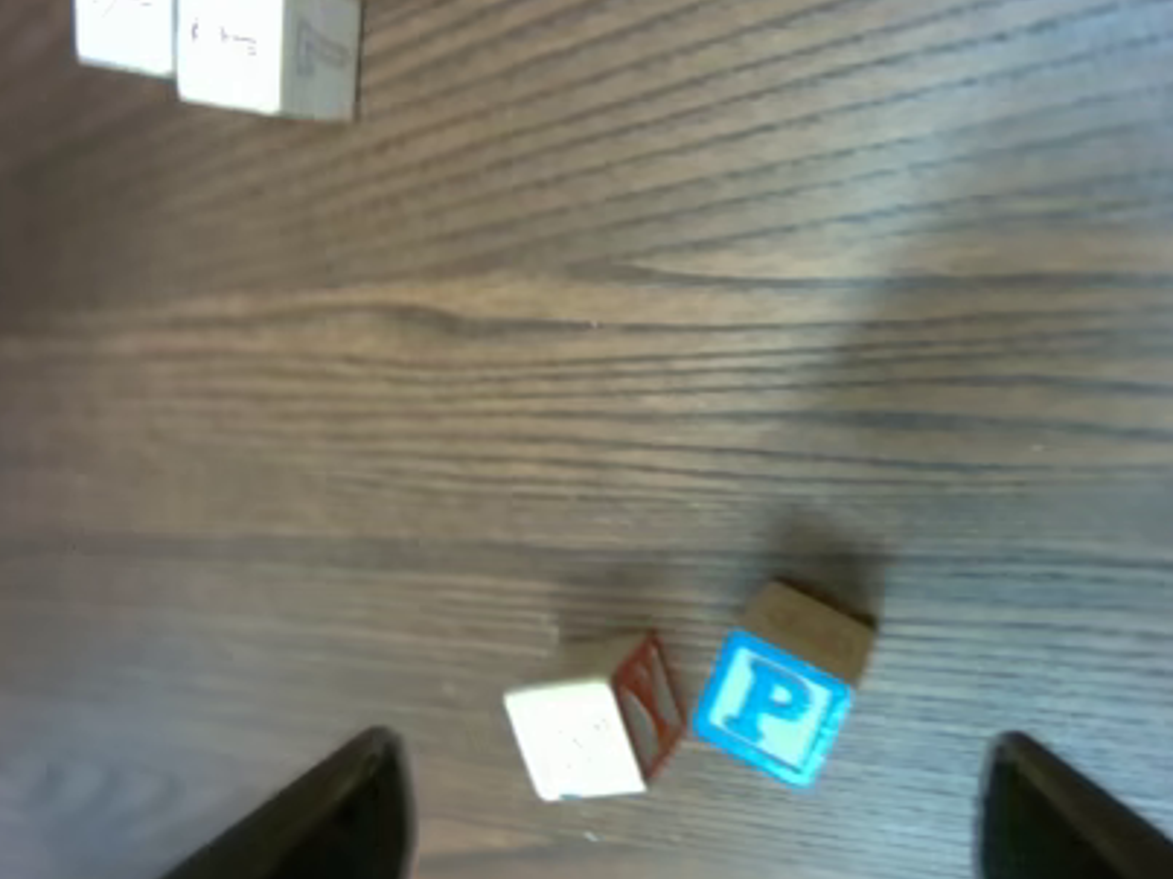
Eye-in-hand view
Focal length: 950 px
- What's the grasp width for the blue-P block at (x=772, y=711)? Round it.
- 3 cm.
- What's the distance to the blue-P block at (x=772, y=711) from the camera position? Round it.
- 20 cm.
